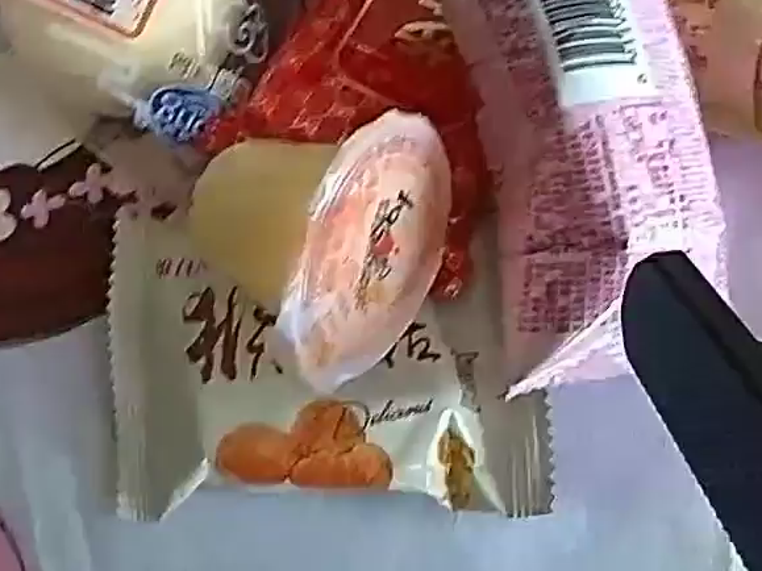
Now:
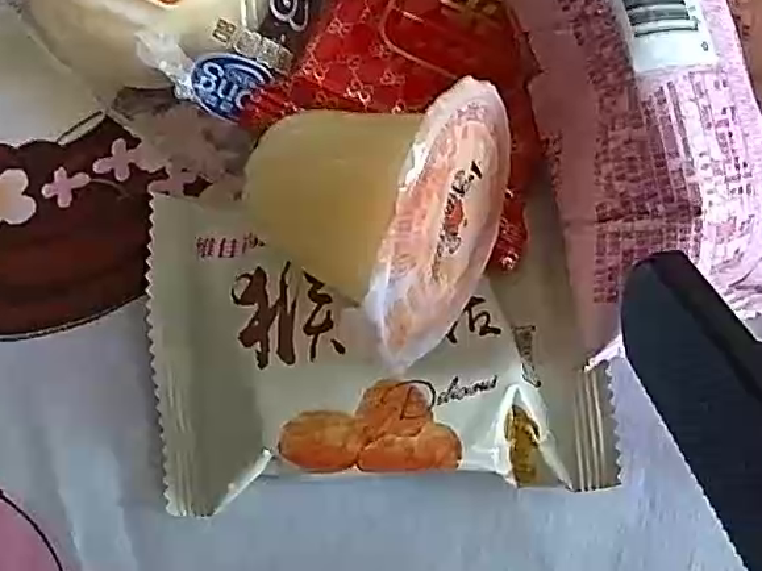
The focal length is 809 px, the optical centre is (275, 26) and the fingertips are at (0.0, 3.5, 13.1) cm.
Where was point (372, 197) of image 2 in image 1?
[286, 225]
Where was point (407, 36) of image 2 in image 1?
[359, 68]
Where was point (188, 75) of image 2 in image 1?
[147, 105]
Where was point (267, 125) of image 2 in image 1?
[216, 153]
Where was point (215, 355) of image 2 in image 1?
[164, 369]
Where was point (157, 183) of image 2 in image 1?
[126, 206]
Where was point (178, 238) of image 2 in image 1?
[138, 259]
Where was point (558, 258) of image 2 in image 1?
[497, 286]
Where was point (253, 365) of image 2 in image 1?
[197, 379]
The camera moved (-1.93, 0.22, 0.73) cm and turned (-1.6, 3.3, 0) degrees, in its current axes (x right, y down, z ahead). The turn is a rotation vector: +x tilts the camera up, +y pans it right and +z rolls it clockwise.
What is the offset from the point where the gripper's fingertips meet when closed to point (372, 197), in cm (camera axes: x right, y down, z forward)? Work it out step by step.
In image 1: (286, 225)
Lens distortion: small
With the camera's turn undone = (286, 225) rotated by (1.6, -3.3, 0) degrees = (239, 201)
Parallax in x = 239 − 372 = -133 px
Pixels from centre = 239 − 275 = -36 px
Depth = (focal length × move right − pixels from centre × move ahead) / parallax = (809 × (-1.93) − (-36) × 0.73) / (-133) = (-1561.37 − (-26.28)) / (-133) = -1535.09 / (-133) = 11.5 cm
Right of the camera = (x − centre x) × depth / focal length = (372 − 275) × 11.5 / 809 = 1.4 cm
Down from the camera = (y − centre y) × depth / focal length = (197 − 26) × 11.5 / 809 = 2.4 cm
From the fingertips = (right, down, depth) − fingertips = (1.4, 2.4, 11.5) − (0.0, 3.5, 13.1) = (1.4, -1.1, -1.6) cm
Is that point where the fingertips would close? maybe
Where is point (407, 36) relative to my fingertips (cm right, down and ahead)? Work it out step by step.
In image 1: (359, 68)
Lens distortion: small
With the camera's turn undone = (359, 68) rotated by (1.6, -3.3, 0) degrees = (312, 45)
Parallax in x = 312 − 407 = -95 px
Pixels from centre = 312 − 275 = 37 px
Depth = (focal length × move right − pixels from centre × move ahead) / parallax = (809 × (-1.93) − 37 × 0.73) / (-95) = (-1561.37 − 27.01) / (-95) = -1588.38 / (-95) = 16.7 cm
Right of the camera = (x − centre x) × depth / focal length = (407 − 275) × 16.7 / 809 = 2.7 cm
Down from the camera = (y − centre y) × depth / focal length = (36 − 26) × 16.7 / 809 = 0.2 cm
From the fingertips = (right, down, depth) − fingertips = (2.7, 0.2, 16.7) − (0.0, 3.5, 13.1) = (2.7, -3.3, 3.6) cm
Is that point where the fingertips would close? no
